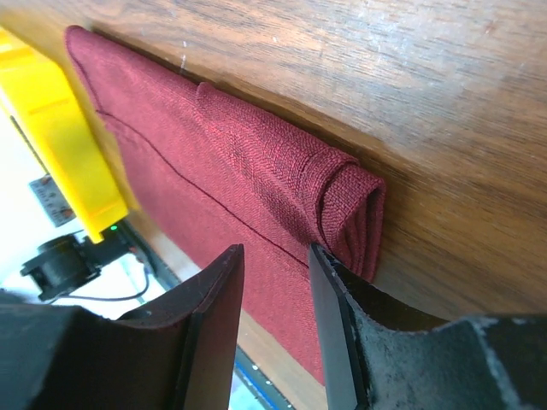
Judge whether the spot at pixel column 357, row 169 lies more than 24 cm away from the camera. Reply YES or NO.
NO

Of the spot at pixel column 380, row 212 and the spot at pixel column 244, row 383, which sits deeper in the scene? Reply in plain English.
Looking at the spot at pixel column 380, row 212 and the spot at pixel column 244, row 383, the one further back is the spot at pixel column 244, row 383.

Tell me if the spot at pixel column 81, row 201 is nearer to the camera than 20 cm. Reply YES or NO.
NO

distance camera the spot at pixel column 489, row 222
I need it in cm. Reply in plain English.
The spot at pixel column 489, row 222 appears at a camera distance of 8.7 cm.

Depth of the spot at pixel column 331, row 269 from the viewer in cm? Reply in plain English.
The spot at pixel column 331, row 269 sits 11.0 cm from the camera.

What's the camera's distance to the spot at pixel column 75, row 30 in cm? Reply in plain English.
The distance from the camera to the spot at pixel column 75, row 30 is 21.7 cm.

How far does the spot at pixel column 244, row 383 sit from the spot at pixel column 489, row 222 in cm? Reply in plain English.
The straight-line distance between the spot at pixel column 489, row 222 and the spot at pixel column 244, row 383 is 47.5 cm.

